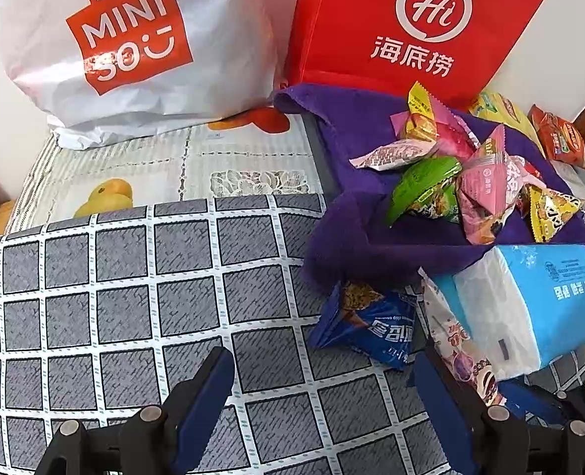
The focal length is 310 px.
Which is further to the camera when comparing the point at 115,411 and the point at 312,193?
the point at 312,193

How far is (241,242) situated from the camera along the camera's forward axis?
19.8 centimetres

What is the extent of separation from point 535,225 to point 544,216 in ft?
0.05

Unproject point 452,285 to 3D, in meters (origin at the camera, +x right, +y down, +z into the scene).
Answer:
(0.121, 0.035, 0.207)

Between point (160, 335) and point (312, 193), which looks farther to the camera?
point (312, 193)

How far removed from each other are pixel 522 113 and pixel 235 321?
0.55 m

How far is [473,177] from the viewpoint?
197 millimetres

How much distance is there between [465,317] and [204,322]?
0.18 m

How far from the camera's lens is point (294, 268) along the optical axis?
0.19 metres

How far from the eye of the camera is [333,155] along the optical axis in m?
0.25

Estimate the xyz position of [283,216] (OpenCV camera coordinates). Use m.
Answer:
(-0.006, -0.014, 0.212)

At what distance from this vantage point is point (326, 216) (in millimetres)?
185

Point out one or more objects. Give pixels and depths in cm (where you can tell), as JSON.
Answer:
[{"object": "white plastic shopping bag", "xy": [131, 27]}, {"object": "red paper bag", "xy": [419, 12]}, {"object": "grey checked cover", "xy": [131, 305], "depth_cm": 16.4}, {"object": "blue snack packet", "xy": [369, 325], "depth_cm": 16.4}, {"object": "purple cloth", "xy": [354, 236], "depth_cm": 17.3}]

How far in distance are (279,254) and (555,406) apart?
0.686 feet

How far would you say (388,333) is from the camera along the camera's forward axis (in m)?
0.16

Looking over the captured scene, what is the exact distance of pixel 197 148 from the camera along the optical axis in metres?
0.26

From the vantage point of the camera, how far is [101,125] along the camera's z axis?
23.2 cm

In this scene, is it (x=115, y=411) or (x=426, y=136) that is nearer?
(x=115, y=411)
